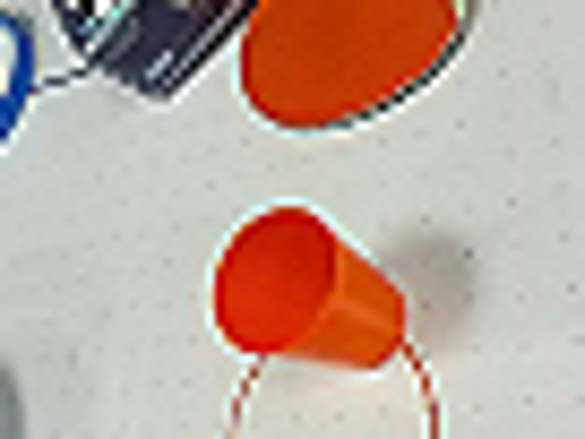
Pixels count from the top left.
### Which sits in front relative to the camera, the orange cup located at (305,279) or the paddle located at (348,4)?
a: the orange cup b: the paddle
a

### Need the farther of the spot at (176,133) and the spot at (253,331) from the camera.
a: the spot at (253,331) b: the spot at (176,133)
b

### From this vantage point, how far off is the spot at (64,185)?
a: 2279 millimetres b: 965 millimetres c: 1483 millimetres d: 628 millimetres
d

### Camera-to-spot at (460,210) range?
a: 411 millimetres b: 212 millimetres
a

